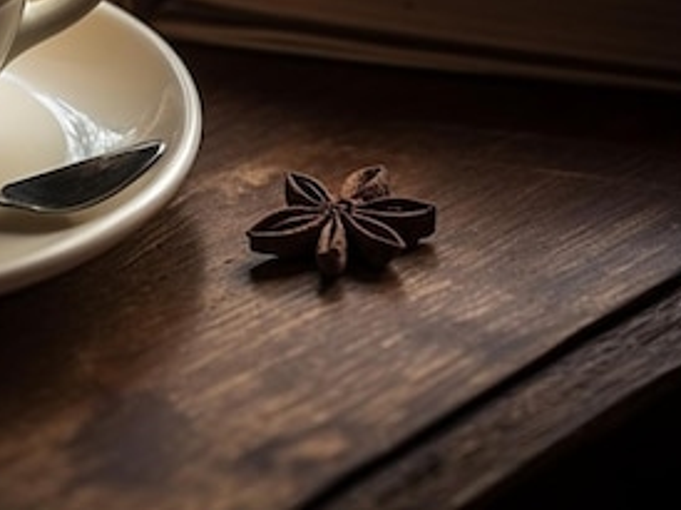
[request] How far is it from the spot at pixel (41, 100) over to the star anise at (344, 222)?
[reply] 3.1in.
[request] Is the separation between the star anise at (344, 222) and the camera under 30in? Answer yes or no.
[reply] Yes.
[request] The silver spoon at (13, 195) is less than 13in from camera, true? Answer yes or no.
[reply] No.
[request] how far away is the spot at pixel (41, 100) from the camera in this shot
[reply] 25.6in.
